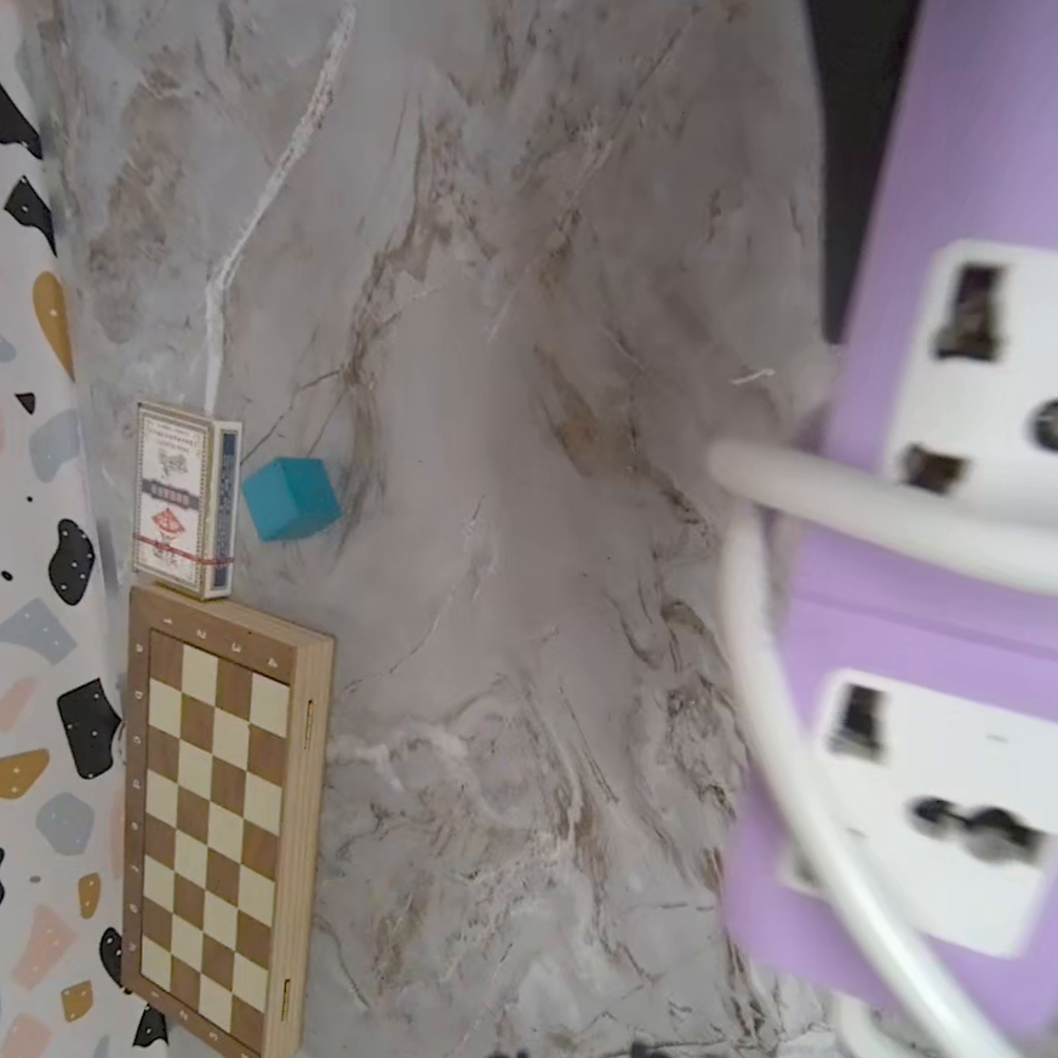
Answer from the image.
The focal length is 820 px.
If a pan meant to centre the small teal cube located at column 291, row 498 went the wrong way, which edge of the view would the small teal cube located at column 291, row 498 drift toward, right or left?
Left
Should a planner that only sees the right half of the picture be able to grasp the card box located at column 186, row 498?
No
